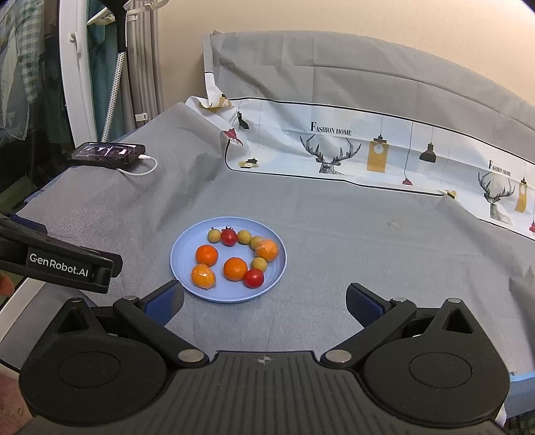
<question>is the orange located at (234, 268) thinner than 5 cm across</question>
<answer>yep</answer>
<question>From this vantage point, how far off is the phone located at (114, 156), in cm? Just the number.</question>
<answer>38.2</answer>
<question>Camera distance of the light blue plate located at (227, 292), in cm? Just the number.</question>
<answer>37.8</answer>
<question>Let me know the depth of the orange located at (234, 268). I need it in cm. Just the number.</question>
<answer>38.6</answer>
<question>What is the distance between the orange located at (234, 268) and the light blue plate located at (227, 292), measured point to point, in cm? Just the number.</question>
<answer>4.0</answer>
